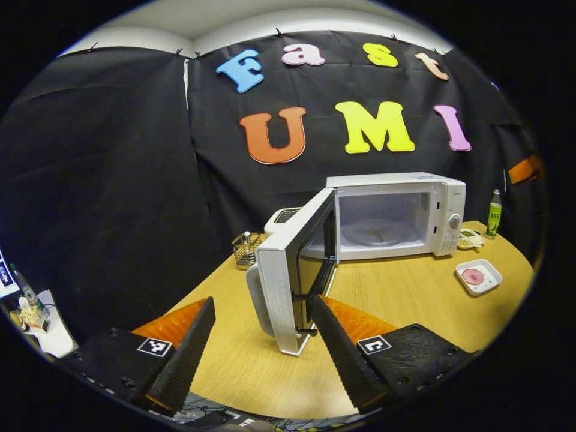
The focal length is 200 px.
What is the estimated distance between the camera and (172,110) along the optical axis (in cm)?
68.0

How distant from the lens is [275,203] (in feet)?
2.847

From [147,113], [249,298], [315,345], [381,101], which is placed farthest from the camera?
[381,101]

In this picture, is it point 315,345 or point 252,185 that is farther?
point 252,185

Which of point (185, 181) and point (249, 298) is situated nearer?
point (249, 298)

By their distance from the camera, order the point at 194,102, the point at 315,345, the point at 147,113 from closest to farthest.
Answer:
the point at 315,345
the point at 147,113
the point at 194,102

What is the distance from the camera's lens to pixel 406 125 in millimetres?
685

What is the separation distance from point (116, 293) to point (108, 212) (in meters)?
0.403

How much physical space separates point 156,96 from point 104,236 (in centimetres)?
78.2

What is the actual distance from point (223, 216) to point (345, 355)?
36.48 inches

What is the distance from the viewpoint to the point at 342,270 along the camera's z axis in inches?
19.61

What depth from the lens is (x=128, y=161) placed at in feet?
1.826

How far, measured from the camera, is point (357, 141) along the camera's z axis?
29.98 inches

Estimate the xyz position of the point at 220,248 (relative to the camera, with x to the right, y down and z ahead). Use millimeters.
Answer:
(-353, 193, 952)

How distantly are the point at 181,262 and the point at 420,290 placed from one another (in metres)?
0.924

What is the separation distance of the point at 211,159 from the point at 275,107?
0.419 metres

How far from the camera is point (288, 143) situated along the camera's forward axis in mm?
799

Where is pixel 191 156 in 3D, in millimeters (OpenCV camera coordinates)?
(-459, -333, 804)

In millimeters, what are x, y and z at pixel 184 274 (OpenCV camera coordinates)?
(-491, 321, 785)

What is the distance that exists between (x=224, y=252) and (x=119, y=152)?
0.780 metres

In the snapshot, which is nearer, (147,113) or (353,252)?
(353,252)

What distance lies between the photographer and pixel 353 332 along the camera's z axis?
89 mm

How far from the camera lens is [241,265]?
56.0cm
